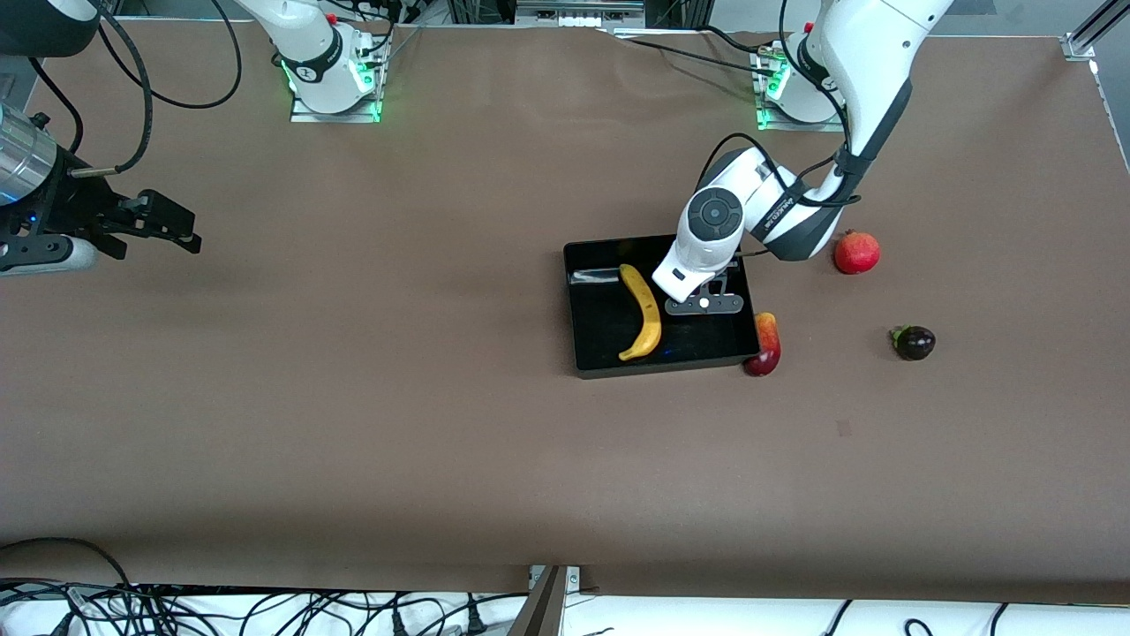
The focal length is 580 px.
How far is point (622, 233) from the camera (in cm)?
116.8
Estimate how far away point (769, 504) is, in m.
1.00
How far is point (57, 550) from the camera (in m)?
0.98
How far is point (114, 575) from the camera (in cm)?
96.1
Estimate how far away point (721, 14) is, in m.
2.21
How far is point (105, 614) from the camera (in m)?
0.95
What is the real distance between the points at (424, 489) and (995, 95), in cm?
146.9
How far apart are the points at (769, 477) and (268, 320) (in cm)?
97.7
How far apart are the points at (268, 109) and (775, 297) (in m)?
1.15
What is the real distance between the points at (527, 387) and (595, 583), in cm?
35.2
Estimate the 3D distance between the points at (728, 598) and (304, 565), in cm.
71.2
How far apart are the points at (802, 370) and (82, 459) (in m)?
1.32
